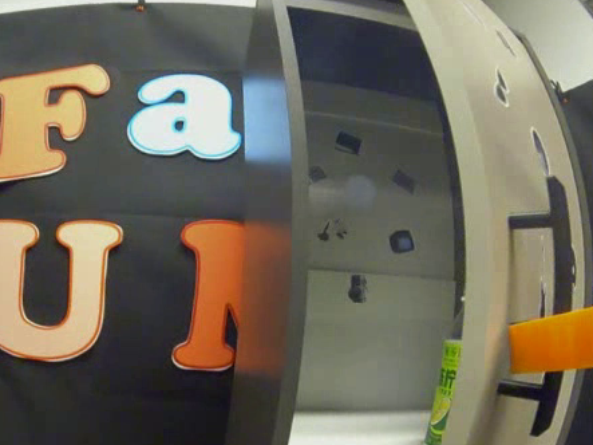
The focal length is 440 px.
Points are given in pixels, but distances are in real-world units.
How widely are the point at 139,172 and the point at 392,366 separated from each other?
627 millimetres

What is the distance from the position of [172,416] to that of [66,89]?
832mm

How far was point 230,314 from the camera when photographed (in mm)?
782

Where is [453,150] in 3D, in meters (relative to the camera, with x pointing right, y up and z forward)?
(0.321, 0.166, 0.804)

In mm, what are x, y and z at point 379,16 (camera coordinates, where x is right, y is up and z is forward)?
(143, 308, 513)

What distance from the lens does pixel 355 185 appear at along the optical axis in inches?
30.03

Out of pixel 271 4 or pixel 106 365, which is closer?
pixel 271 4

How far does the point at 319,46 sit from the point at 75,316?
69.4 cm

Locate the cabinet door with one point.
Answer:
(487, 253)

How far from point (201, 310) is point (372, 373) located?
1.126 feet

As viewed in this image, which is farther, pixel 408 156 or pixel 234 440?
pixel 408 156

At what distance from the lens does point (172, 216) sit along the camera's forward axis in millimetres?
795

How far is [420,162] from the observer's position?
2.660 feet

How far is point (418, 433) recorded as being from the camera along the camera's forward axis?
542mm

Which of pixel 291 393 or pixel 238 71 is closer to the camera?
pixel 291 393

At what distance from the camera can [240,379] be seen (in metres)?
0.57

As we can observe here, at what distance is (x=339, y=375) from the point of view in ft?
2.23

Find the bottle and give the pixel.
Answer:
(445, 394)

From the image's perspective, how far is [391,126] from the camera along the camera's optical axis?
2.662 feet
